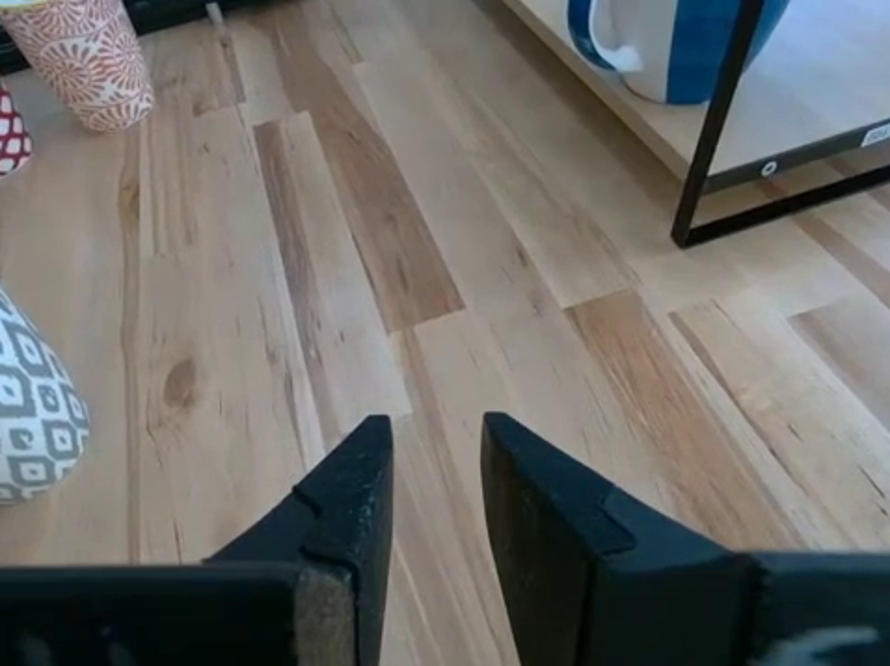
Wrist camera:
**Question:** Please indicate whether the robot's gripper is to the left or right of the blue mug in the image.
[A] right
[B] left
**Answer:** [B]

**Question:** Is the gripper's fingertip position past the blue mug after moving 400 mm forward?
[A] No
[B] Yes
**Answer:** [B]

